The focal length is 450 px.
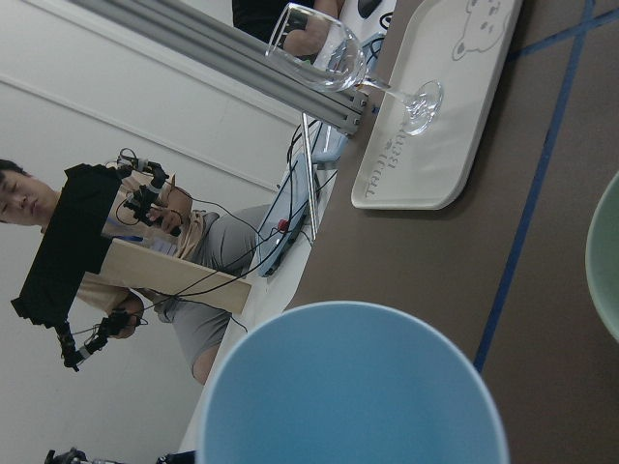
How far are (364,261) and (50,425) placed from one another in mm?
2370

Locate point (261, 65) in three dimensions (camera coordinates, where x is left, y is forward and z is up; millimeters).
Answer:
(68, 636, 239)

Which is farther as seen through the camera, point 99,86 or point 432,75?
point 99,86

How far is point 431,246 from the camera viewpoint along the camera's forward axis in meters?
0.44

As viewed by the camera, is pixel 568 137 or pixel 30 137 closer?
pixel 568 137

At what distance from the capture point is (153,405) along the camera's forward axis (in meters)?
2.43

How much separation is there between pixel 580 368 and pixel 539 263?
0.264ft

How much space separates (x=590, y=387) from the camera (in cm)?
26.3

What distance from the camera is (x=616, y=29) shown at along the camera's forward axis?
0.33 metres

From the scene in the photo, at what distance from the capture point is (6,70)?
213.0 centimetres

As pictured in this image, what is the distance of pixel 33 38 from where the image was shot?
2.17m

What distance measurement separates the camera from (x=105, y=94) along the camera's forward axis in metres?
2.30

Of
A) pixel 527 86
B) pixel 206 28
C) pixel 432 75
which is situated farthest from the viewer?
pixel 206 28

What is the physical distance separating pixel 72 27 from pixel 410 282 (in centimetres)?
244.3

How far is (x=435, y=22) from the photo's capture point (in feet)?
1.94

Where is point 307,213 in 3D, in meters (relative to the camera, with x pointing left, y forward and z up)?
(0.007, 1.056, 0.050)

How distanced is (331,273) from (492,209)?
10.87 inches

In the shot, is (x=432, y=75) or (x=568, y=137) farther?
(x=432, y=75)

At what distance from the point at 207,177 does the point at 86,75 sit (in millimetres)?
774

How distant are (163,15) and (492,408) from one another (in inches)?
23.76

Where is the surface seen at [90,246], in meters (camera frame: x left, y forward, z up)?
(0.555, 1.137, -0.031)

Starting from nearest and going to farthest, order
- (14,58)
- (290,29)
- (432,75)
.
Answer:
1. (290,29)
2. (432,75)
3. (14,58)

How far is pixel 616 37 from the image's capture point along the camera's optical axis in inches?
12.99
